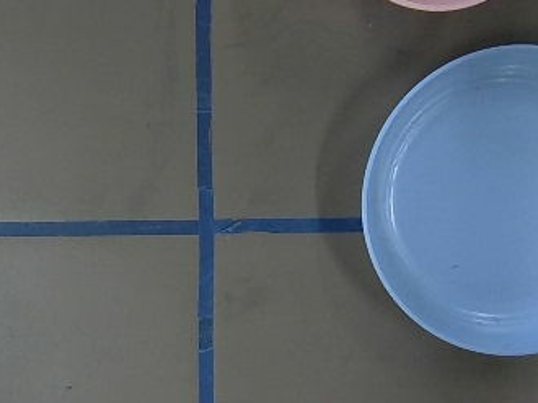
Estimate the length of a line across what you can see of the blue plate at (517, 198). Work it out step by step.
Actual size ≈ 20.3 cm
Opposite edges: (516, 44), (516, 354)
Size in the image = 354 - 44 = 310 px
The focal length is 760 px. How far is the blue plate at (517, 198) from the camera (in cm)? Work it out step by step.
Depth = focal length * actual size / size in the image = 760 * 20.3 / 310 = 49.8 cm
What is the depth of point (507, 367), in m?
0.521
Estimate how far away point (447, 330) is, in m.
0.502
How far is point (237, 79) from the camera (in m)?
0.504
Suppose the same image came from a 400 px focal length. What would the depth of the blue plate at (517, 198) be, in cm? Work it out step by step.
Depth = focal length * actual size / size in the image = 400 * 20.3 / 310 = 26.2 cm
